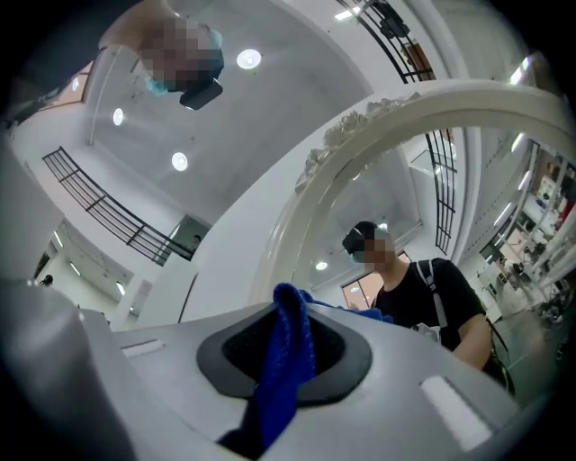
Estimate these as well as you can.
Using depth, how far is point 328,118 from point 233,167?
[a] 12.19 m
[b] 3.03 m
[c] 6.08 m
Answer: b
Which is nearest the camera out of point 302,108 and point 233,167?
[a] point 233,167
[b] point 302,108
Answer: b
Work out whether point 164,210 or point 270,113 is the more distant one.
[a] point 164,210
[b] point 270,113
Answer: a
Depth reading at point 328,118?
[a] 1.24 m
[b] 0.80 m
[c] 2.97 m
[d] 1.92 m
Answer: c
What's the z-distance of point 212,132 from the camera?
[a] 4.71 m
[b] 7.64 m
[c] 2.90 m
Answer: c
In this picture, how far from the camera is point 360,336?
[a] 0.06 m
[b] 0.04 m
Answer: a
